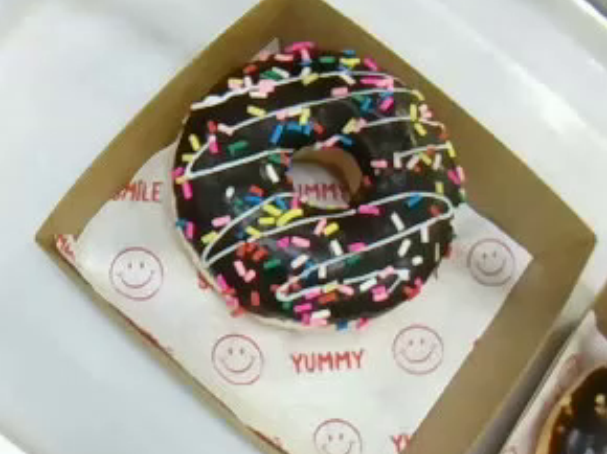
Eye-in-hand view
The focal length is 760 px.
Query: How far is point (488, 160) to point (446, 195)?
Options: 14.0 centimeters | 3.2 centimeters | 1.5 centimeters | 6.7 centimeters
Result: 3.2 centimeters
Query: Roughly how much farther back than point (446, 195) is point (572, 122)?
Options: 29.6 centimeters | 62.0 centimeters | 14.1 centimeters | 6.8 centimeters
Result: 6.8 centimeters
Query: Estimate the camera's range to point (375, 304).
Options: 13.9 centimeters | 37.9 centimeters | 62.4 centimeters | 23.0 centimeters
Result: 23.0 centimeters
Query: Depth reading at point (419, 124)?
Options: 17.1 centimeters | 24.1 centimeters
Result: 24.1 centimeters
